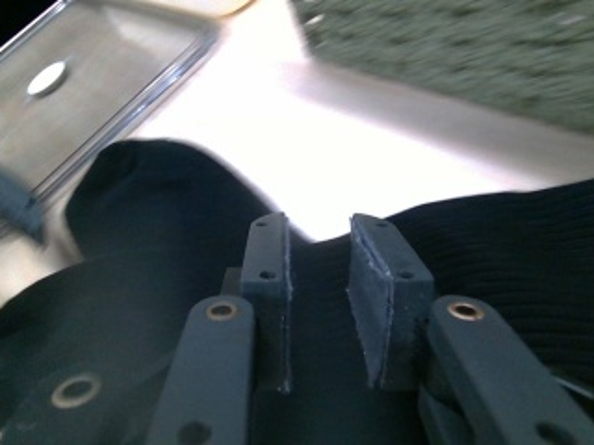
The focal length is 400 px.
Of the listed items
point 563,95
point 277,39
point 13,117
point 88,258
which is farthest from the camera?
point 13,117

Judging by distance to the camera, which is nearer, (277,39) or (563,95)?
(563,95)

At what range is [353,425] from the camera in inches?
3.35

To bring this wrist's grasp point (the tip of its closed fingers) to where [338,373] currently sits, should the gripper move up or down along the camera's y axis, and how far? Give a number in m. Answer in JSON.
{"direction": "down", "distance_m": 0.028}

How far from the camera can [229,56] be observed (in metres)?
0.251

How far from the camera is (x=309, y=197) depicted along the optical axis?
0.552 ft

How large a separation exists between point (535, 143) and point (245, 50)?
0.173 m

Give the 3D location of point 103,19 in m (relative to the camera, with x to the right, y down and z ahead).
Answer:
(-0.181, -0.190, 0.366)

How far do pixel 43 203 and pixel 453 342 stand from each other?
24.6 centimetres

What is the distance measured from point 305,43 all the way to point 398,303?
0.579ft

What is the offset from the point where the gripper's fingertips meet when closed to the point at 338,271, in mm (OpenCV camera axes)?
(7, 8, 5)

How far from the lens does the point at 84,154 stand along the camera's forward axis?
0.812 ft

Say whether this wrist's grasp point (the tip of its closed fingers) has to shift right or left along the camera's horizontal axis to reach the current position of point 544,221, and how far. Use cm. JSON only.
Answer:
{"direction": "right", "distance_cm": 5.9}

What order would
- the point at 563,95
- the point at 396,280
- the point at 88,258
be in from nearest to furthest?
the point at 396,280
the point at 563,95
the point at 88,258

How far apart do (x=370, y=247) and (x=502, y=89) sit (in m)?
0.101

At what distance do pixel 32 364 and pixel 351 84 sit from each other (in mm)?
175

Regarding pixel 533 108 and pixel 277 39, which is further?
pixel 277 39

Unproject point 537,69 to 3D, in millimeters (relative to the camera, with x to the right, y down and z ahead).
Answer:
(78, -50, 133)

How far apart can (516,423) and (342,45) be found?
0.180 meters

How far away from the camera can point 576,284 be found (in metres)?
0.094

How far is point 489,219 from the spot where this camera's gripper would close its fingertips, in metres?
0.049

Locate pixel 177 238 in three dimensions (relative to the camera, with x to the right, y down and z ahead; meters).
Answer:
(-0.050, 0.006, 0.165)

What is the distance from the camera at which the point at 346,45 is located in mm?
190

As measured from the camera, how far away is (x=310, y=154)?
18.1cm

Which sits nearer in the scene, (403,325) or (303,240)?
(403,325)

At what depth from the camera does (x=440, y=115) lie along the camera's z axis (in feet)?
0.544

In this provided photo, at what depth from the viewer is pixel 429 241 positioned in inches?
4.57
